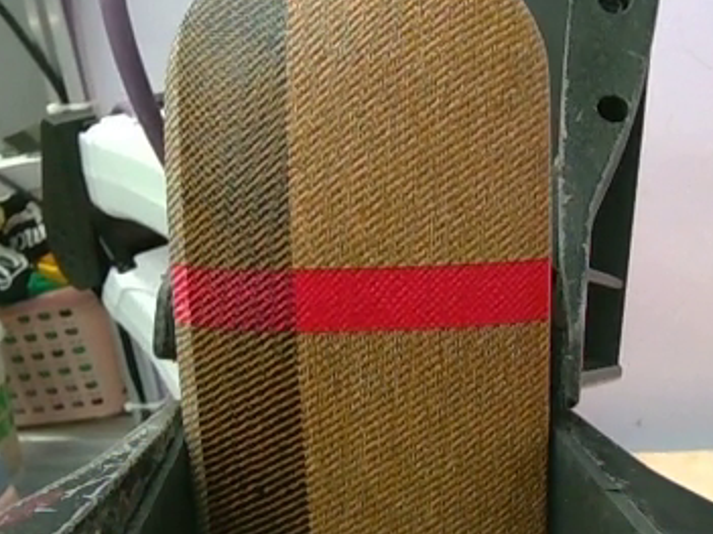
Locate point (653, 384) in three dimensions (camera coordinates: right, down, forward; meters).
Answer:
(0.293, 0.116, 0.765)

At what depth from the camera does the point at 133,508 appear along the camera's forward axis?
104 mm

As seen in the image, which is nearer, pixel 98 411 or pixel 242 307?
pixel 242 307

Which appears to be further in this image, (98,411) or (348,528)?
(98,411)

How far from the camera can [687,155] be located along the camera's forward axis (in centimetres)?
68.2

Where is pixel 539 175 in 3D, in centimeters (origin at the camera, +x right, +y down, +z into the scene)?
(2.8, -1.4, 12.2)

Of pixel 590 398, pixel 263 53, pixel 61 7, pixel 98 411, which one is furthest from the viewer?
pixel 98 411

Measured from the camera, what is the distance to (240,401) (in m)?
0.122

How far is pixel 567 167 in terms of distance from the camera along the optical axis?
0.564 ft

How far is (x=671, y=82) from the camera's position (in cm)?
66.4

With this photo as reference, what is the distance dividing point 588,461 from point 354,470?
0.036 meters

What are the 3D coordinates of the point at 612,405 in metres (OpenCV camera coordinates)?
(0.258, 0.139, 0.782)

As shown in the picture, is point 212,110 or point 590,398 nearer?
point 212,110

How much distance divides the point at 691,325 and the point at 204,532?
70.0cm

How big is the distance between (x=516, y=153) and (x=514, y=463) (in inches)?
1.92

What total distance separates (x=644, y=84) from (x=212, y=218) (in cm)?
11.7

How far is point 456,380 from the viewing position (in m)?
0.121

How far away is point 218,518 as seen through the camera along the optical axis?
0.412 ft

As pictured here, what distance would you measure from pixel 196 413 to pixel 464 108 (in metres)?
0.062

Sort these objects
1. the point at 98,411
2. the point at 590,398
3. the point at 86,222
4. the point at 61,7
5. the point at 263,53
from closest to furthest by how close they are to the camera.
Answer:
1. the point at 263,53
2. the point at 86,222
3. the point at 61,7
4. the point at 590,398
5. the point at 98,411

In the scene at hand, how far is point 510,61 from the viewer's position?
0.392 ft

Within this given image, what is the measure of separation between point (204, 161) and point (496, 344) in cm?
5.2

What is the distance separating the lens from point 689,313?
733 millimetres
